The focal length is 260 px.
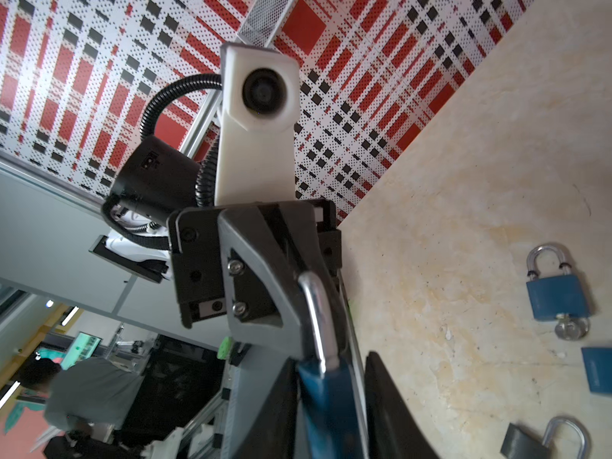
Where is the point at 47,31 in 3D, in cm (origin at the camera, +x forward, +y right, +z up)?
(53.2, -49.1, 35.6)

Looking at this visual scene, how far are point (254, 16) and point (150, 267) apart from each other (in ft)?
1.544

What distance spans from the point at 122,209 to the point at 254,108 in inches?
6.02

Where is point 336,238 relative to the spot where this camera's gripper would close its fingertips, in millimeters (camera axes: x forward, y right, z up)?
(83, 14, 43)

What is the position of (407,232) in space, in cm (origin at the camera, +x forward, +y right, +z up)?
(48.6, 19.9, -0.6)

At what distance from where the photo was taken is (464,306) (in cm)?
33.2

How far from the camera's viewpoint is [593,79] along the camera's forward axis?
1.028ft

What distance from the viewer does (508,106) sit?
414 millimetres

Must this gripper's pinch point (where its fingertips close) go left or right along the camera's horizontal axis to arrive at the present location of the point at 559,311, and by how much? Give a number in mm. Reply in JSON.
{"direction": "right", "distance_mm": 244}

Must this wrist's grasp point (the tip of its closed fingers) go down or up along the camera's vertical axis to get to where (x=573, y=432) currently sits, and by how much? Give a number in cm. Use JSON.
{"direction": "down", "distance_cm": 11.6}

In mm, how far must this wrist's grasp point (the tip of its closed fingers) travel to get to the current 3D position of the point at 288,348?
16

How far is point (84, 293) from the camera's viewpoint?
882 millimetres

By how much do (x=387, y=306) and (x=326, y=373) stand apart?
0.402 meters

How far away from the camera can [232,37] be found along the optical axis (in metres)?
0.545

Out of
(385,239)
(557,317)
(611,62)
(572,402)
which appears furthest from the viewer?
(385,239)

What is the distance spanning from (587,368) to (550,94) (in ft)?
1.202

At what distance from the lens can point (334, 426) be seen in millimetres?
75

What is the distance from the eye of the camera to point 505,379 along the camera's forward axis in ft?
0.857

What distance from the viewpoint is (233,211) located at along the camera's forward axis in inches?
5.36

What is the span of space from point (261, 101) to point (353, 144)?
1.935 feet

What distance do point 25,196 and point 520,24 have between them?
118.7cm

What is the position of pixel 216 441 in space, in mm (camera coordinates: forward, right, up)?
(709, -231, -520)

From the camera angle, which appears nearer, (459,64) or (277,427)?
(277,427)

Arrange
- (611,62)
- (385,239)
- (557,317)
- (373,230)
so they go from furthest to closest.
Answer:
1. (373,230)
2. (385,239)
3. (611,62)
4. (557,317)

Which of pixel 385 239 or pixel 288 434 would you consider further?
pixel 385 239

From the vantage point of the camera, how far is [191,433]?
0.863m

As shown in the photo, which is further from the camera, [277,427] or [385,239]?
[385,239]
